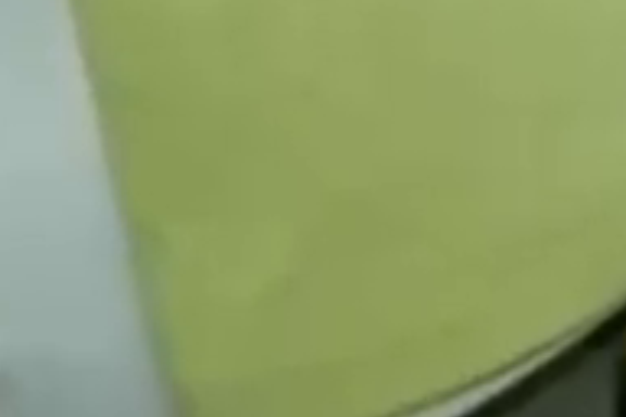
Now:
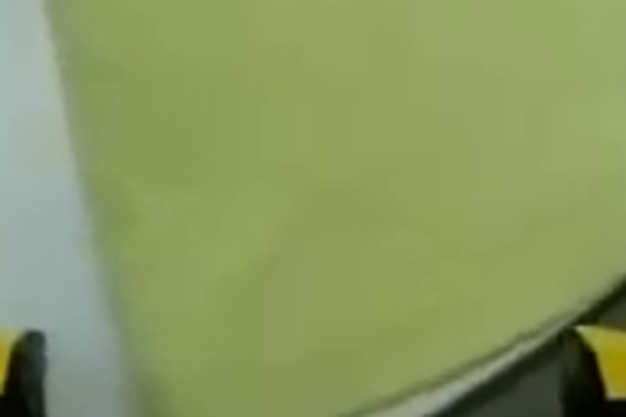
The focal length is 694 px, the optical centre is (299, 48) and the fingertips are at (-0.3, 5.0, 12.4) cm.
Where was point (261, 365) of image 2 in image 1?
[286, 377]
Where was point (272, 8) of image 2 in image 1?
[290, 42]
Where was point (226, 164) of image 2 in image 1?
[248, 188]
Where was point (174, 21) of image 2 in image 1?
[197, 55]
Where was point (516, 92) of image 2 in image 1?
[527, 116]
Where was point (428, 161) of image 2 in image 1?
[443, 182]
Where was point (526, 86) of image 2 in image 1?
[537, 109]
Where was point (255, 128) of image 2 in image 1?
[275, 154]
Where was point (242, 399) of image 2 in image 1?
[269, 407]
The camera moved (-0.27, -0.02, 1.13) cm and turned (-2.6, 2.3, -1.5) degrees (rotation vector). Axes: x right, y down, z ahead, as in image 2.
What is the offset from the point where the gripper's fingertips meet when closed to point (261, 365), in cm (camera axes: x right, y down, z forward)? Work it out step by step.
In image 1: (286, 377)
Lens distortion: too large to triangulate
Depth by eye ≈ 13.6 cm
Right of the camera ≈ -0.8 cm
Down from the camera ≈ 6.7 cm
Offset = (right, down, depth) - fingertips = (-0.8, 6.7, 13.6) - (-0.3, 5.0, 12.4) = (-0.5, 1.7, 1.2) cm
Between the fingers? maybe
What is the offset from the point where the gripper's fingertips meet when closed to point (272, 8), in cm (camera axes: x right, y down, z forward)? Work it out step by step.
In image 1: (290, 42)
Lens distortion: small
Corrected for the turn = (290, 42) rotated by (2.6, -2.3, 1.5) degrees = (263, 10)
Shift in x = 263 - 272 = -9 px, too small to triangulate
Depth by eye ≈ 18.2 cm
Right of the camera = (x - centre x) * depth / focal length = (272 - 299) * 18.2 / 694 = -0.7 cm
Down from the camera = (y - centre y) * depth / focal length = (8 - 48) * 18.2 / 694 = -1.0 cm
Offset = (right, down, depth) - fingertips = (-0.7, -1.0, 18.2) - (-0.3, 5.0, 12.4) = (-0.4, -6.0, 5.8) cm
Between the fingers? no
